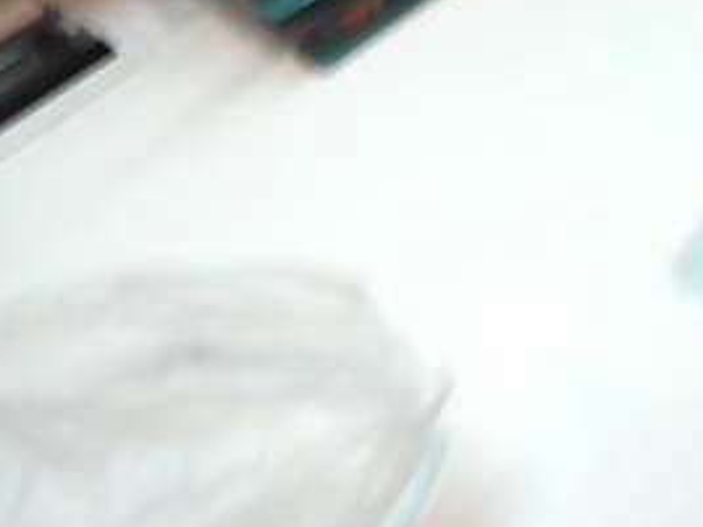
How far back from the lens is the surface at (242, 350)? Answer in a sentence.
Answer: The camera is separated from the surface at (242, 350) by 0.409 m.
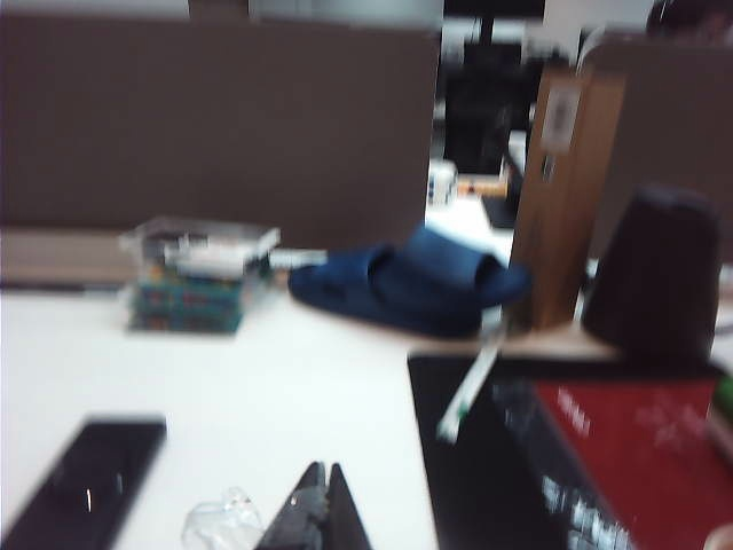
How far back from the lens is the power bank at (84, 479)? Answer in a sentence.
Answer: The camera is separated from the power bank at (84, 479) by 0.376 m.
